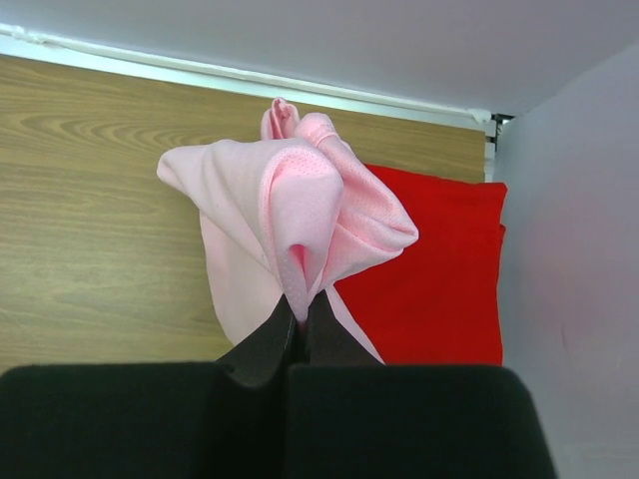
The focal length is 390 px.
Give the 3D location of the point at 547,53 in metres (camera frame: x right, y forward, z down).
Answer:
(0.207, 0.356, -0.173)

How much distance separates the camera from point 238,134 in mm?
421

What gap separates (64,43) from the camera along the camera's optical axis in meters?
0.40

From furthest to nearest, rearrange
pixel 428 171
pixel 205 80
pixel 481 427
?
pixel 428 171 > pixel 205 80 > pixel 481 427

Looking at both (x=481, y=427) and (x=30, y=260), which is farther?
(x=30, y=260)

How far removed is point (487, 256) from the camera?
1.404 feet

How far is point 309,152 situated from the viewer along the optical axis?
136 millimetres

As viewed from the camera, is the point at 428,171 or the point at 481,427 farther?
the point at 428,171

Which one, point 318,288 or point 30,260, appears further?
point 30,260

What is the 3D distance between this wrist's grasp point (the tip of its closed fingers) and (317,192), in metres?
0.04

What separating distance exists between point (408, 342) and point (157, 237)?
27.7 cm

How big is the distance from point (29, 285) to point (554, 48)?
21.14 inches

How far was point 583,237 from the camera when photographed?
1.186 ft

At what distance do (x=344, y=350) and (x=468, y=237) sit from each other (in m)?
0.37

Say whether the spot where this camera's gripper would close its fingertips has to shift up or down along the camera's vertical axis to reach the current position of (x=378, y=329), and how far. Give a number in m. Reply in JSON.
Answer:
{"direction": "down", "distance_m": 0.069}

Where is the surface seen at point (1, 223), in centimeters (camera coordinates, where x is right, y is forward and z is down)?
(-31.1, 37.5, -1.8)

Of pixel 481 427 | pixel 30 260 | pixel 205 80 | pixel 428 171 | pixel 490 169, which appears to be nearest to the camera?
pixel 481 427

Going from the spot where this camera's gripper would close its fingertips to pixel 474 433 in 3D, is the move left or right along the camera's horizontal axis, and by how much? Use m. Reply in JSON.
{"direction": "right", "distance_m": 0.018}

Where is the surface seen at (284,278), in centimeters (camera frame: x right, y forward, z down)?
(-1.2, 12.5, 1.2)

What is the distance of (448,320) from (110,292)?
344 millimetres

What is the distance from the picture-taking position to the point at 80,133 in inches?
15.55

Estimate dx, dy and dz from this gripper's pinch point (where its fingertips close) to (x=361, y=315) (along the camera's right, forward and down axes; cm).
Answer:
(4.6, 24.4, 5.5)

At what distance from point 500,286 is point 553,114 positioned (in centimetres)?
20.2

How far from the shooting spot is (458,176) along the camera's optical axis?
45.7cm

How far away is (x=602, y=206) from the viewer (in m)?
0.34

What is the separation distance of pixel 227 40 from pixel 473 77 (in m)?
0.26

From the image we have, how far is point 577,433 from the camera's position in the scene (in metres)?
0.34
